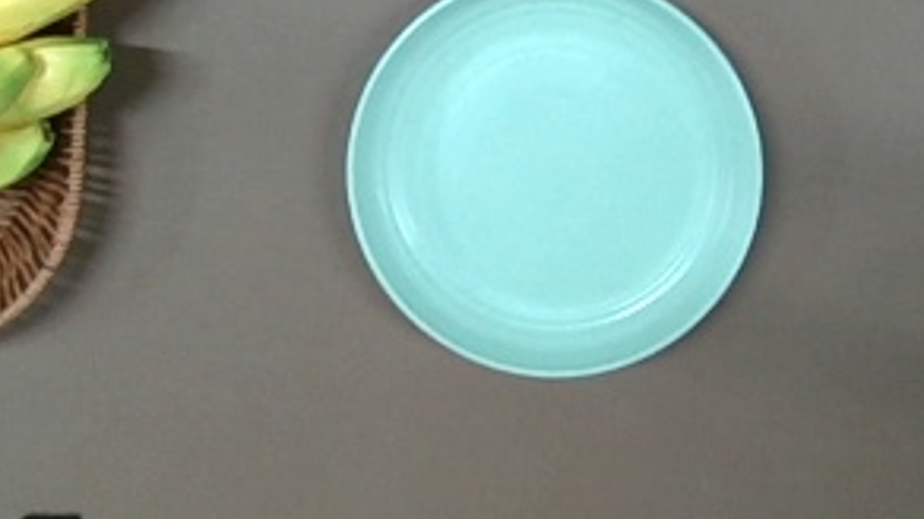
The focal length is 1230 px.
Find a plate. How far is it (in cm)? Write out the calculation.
Location: (552, 175)
Opposite edges: (346, 174), (764, 174)
Size in the image = 764 - 346 = 418 px
Actual size: about 20.0 cm
Depth = focal length * actual size / size in the image = 1230 * 20.0 / 418 = 58.9 cm
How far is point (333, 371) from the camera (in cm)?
63.5
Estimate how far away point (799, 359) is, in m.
0.62
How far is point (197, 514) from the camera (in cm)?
65.1
